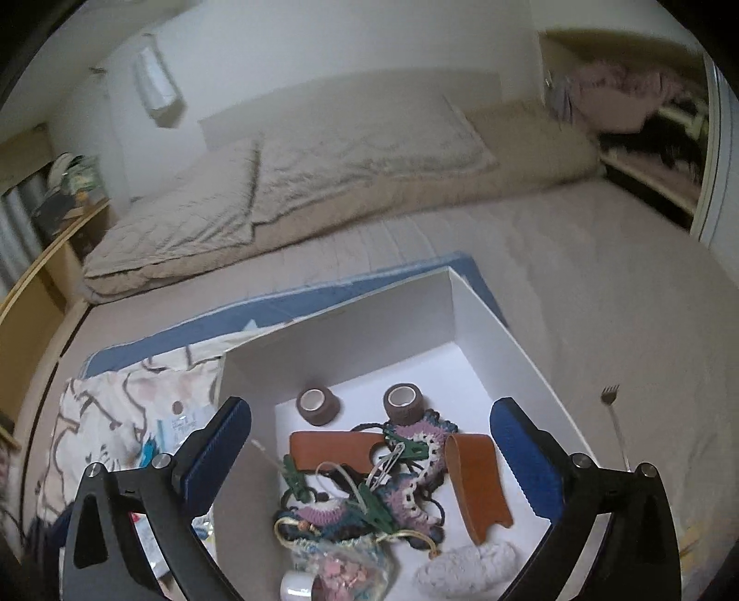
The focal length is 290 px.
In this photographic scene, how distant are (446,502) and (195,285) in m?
0.74

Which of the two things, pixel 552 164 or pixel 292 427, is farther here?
pixel 552 164

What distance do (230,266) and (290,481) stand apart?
596 millimetres

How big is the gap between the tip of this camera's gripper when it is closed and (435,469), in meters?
0.15

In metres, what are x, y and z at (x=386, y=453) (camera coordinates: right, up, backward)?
(0.014, -0.139, -0.271)

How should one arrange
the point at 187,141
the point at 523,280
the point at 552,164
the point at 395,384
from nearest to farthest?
the point at 395,384, the point at 523,280, the point at 552,164, the point at 187,141

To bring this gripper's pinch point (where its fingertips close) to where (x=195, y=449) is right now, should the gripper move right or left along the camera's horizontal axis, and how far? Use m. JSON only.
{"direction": "left", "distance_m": 0.055}

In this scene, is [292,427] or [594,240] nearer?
[292,427]

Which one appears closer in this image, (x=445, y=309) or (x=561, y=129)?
(x=445, y=309)

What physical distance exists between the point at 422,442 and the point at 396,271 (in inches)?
12.97

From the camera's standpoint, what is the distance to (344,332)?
1.001 feet

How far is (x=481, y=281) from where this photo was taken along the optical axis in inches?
17.95

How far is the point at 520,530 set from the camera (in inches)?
7.16

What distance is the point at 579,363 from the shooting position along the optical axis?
1.026 ft

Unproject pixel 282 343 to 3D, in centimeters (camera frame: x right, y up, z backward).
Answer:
(-9.6, -2.7, -29.4)

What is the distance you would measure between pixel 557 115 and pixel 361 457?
4.397 feet

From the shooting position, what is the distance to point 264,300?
1.695 ft

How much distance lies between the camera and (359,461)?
0.26 metres

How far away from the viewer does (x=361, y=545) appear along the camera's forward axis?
185mm

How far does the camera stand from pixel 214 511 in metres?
0.15

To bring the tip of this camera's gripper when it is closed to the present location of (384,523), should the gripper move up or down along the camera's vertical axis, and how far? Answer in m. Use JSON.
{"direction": "down", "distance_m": 0.134}

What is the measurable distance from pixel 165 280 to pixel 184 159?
20.81 inches

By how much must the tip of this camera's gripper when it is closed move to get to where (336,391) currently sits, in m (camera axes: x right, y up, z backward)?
(-0.047, -0.055, -0.219)

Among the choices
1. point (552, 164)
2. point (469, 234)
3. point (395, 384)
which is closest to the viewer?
point (395, 384)

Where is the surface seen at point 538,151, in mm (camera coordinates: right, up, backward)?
(520, 524, -670)

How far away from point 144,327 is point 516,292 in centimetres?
82.4

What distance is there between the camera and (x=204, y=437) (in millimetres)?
75
